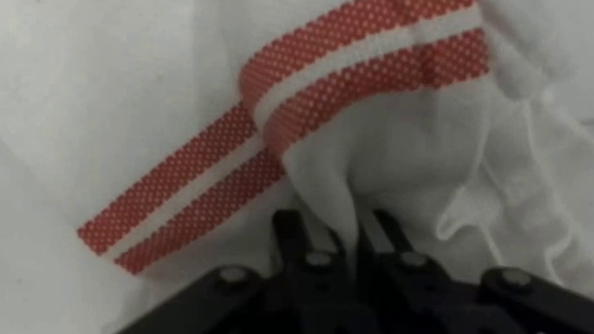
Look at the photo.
Report the depth value at the bunched towel seen at (327, 74).
=> around 16.1 centimeters
how about the spot at (307, 236), is it farther than 8 centimeters from the camera
=> yes
Depth to the spot at (463, 131), please.
=> around 16.6 centimeters
Guess how far the spot at (267, 245) is from the lens.
=> around 18.6 centimeters
Camera distance of the spot at (201, 236)?
=> around 18.3 centimeters
If you measured straight from the bunched towel seen at (327, 74) to the spot at (267, 245) with a ruler, what would you get?
=> around 5.8 centimeters
